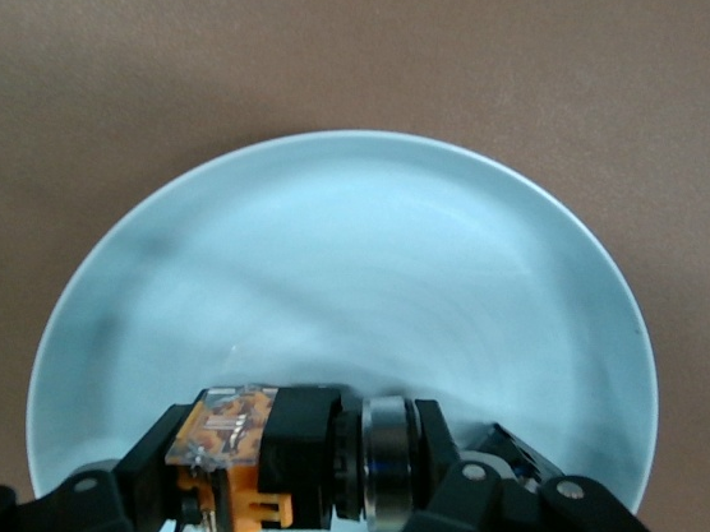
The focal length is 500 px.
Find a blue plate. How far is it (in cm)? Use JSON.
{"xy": [345, 254], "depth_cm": 15.2}
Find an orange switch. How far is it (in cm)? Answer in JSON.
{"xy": [230, 457], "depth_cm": 12.2}
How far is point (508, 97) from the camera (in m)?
0.147
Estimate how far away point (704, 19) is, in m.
0.145
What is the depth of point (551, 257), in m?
0.148
